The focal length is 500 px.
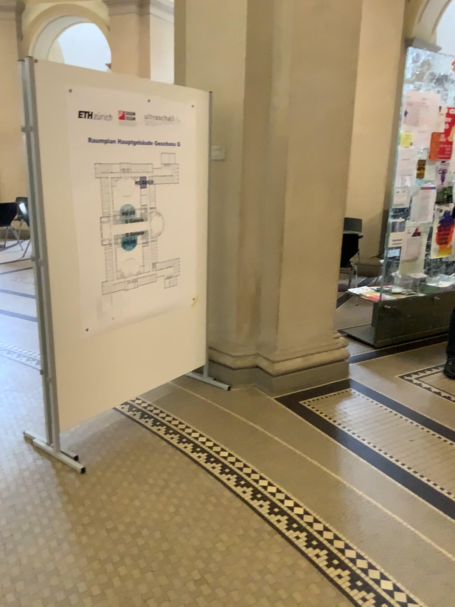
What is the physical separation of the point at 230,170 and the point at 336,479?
196 cm

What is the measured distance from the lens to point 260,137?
10.5 ft

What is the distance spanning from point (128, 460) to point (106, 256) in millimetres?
1080

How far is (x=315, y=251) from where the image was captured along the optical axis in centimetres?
343

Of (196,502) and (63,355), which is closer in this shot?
(196,502)

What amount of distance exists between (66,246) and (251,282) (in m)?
1.37

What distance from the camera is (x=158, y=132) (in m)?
2.81

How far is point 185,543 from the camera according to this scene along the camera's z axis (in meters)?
2.09

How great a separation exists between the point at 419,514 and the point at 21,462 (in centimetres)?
197

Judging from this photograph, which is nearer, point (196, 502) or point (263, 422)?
point (196, 502)

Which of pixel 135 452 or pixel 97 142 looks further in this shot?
pixel 135 452

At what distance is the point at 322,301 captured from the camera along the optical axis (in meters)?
3.58

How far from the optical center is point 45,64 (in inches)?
87.1

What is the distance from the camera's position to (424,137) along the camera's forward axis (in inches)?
162

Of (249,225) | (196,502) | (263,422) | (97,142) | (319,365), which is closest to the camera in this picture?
(196,502)

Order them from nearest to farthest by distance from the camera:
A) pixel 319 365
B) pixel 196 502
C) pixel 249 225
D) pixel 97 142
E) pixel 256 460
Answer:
pixel 196 502 < pixel 97 142 < pixel 256 460 < pixel 249 225 < pixel 319 365

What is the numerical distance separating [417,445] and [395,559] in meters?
0.95

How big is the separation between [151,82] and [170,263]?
3.34ft

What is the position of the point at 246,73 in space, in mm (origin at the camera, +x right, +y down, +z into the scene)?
(111, -1409, 3111)

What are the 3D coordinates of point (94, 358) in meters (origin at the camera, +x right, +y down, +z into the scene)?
(-0.73, 0.31, 2.76)

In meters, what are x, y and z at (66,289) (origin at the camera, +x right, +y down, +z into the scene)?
(-0.81, -0.06, 2.51)

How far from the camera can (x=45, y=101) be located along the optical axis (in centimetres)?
223

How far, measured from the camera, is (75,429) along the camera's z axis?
9.34 feet
